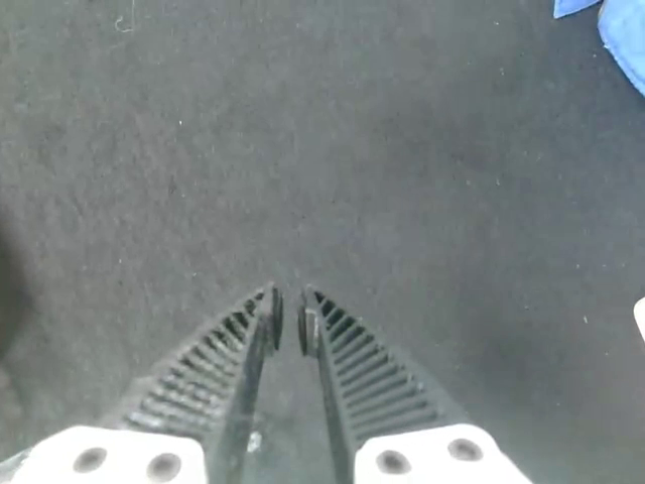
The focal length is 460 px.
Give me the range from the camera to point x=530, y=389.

Approx. 22.7 centimetres.

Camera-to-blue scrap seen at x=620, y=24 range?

Approx. 20.9 centimetres.

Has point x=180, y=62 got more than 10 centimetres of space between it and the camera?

Yes.

